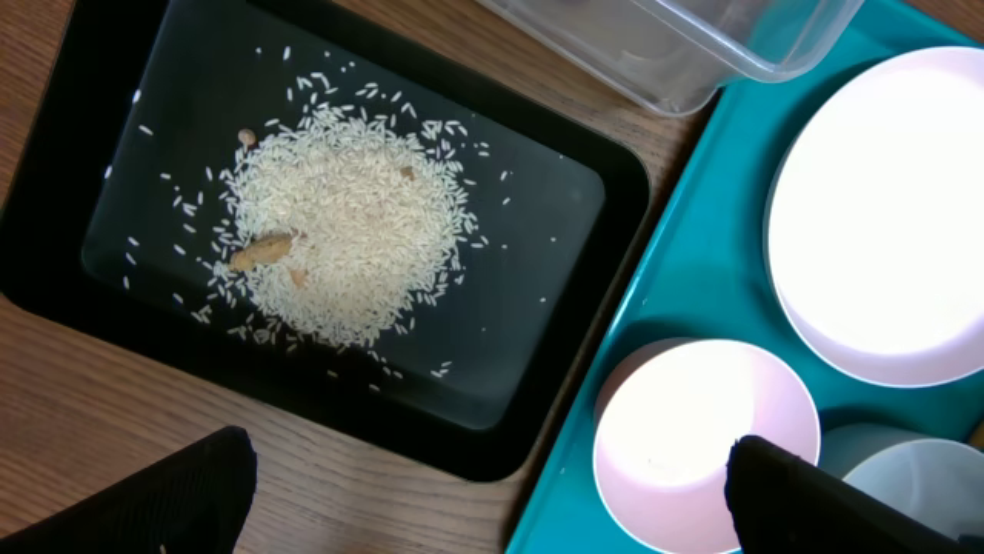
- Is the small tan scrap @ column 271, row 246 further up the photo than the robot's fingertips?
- Yes.
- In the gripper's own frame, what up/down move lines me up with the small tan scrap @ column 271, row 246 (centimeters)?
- Move 3.1 centimeters down.
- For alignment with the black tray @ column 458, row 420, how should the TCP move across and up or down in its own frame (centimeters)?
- Move the gripper 2.0 centimeters to the left and 13.2 centimeters down.
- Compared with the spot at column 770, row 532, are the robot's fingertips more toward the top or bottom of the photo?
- The robot's fingertips are nearer the top of the photo than the spot at column 770, row 532.
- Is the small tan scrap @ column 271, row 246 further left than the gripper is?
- Yes.
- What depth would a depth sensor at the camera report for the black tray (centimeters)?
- About 29.4 centimeters from the camera.
